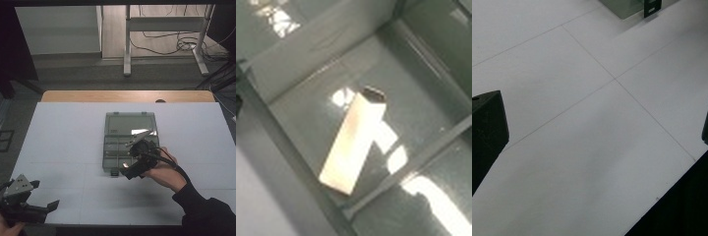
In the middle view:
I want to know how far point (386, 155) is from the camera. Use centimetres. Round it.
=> 17 cm.
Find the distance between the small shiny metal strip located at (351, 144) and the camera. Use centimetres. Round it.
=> 16 cm.
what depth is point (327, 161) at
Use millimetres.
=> 162 mm.
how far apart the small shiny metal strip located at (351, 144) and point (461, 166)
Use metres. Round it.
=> 0.04 m.
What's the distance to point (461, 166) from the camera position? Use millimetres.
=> 169 mm.
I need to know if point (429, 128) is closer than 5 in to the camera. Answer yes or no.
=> No.
